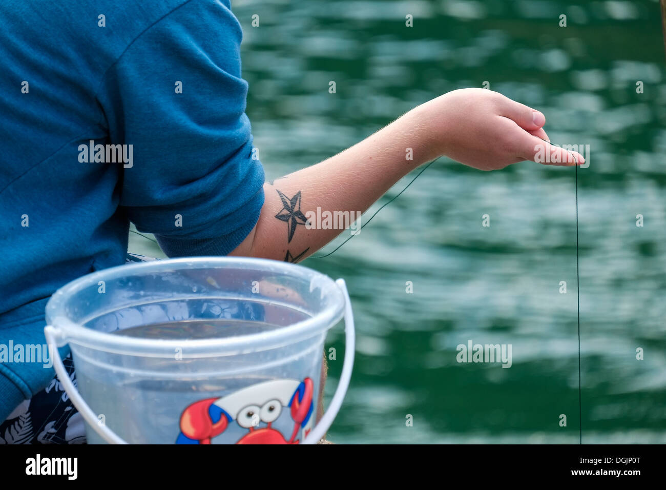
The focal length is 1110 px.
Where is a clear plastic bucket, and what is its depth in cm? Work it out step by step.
Location: (199, 350)
Edges: (55, 350), (351, 350)
Apparent size = 351 - 55 = 296 px
Real size ≈ 22.0 cm
Depth = focal length * real size / apparent size = 1110 * 22.0 / 296 = 82.5 cm
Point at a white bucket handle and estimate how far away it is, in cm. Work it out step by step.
Location: (313, 433)
Edges: (65, 390), (350, 369)
Apparent size = sqrt((350 - 65)^2 + (390 - 369)^2) = 286 px
Real size ≈ 21.5 cm
Depth = focal length * real size / apparent size = 1110 * 21.5 / 286 = 83.4 cm
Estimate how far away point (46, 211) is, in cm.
91.3
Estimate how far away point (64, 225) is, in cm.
90.8
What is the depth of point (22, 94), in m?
0.888
